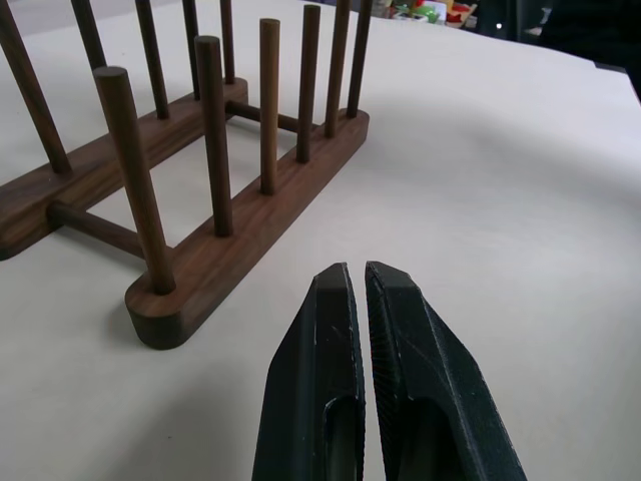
Seen from the camera, which is farther off, pixel column 393, row 448 or pixel column 228, row 197? pixel column 228, row 197
Seen from the camera, which is farther off, pixel column 113, row 434 or pixel column 159, row 93? pixel column 159, row 93
Seen from the camera, which is farther off, pixel column 93, row 59 or pixel column 110, row 327? pixel column 93, row 59
What's the camera's distance to pixel column 76, row 329? about 14.8 cm
